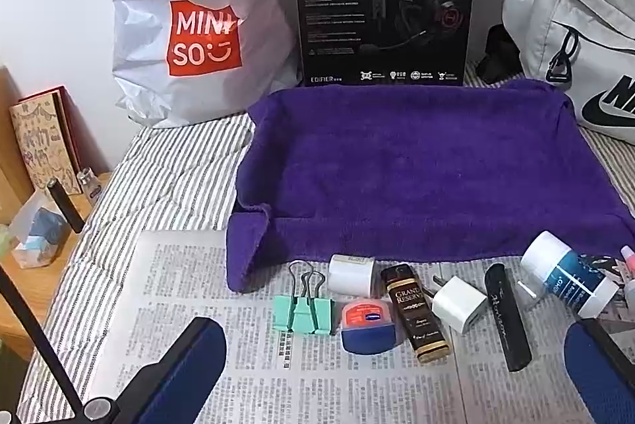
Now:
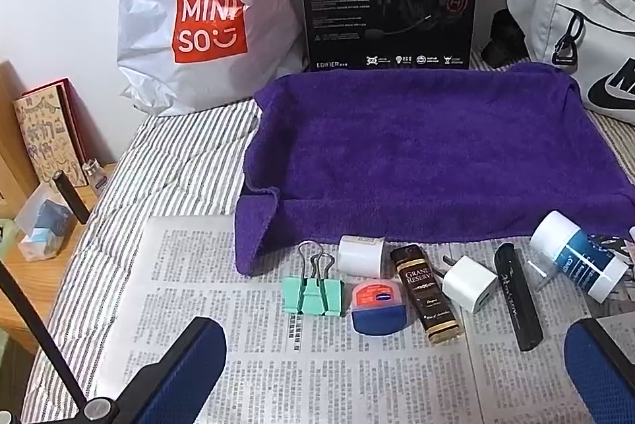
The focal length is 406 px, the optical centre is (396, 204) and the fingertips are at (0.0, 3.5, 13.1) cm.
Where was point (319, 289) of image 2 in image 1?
[309, 308]
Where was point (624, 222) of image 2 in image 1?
[615, 241]
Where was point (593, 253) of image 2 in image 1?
[583, 274]
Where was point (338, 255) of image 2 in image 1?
[329, 273]
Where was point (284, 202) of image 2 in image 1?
[275, 219]
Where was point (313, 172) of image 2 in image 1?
[306, 189]
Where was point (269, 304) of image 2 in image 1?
[260, 321]
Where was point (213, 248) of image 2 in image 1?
[205, 263]
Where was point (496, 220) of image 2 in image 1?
[488, 240]
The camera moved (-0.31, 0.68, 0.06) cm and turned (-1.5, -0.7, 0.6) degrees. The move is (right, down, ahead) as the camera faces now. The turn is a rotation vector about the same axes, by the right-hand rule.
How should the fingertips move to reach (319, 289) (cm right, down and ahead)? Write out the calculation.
In image 1: (309, 308)
Lens distortion: small
Without the rotation = (309, 308) rotated by (1.5, 0.7, -0.6) degrees = (316, 297)
Disparity in y = 297 - 289 = 8 px, too small to triangulate
Depth ≈ 27.2 cm
Right of the camera ≈ -5.3 cm
Down from the camera ≈ 5.8 cm
From the fingertips = (right, down, depth) - fingertips = (-5.3, 5.8, 27.2) - (0.0, 3.5, 13.1) = (-5.3, 2.3, 14.1) cm
If I closed now, would that point be between the fingertips? no
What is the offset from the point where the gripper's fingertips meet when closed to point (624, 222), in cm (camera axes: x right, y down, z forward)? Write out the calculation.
In image 1: (615, 241)
Lens distortion: too large to triangulate
Depth ≈ 31.0 cm
Right of the camera ≈ 19.6 cm
Down from the camera ≈ 1.5 cm
From the fingertips = (right, down, depth) - fingertips = (19.6, 1.5, 31.0) - (0.0, 3.5, 13.1) = (19.6, -2.0, 17.9) cm
If I closed now, would that point be between the fingertips? no
